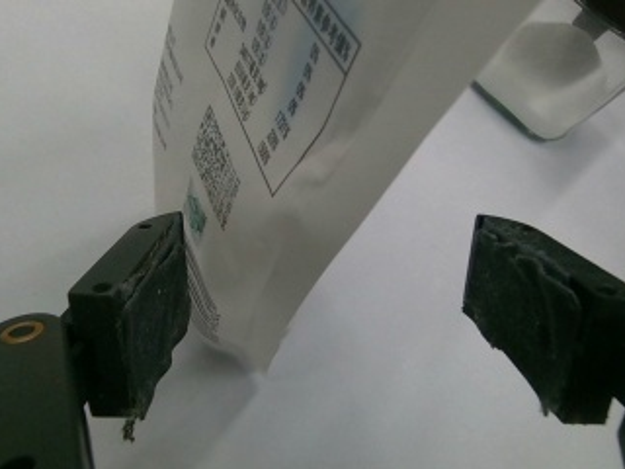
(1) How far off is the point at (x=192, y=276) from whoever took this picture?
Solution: 93 millimeters
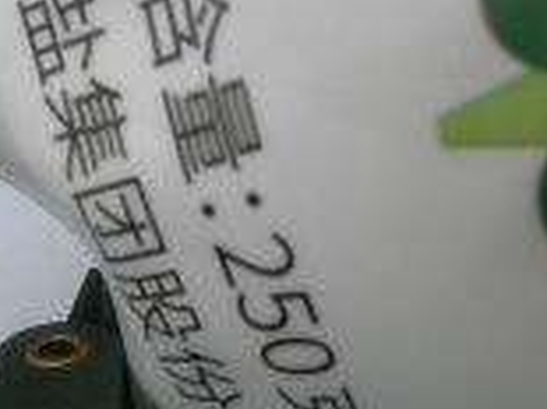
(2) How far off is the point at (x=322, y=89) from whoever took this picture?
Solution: 52 millimeters
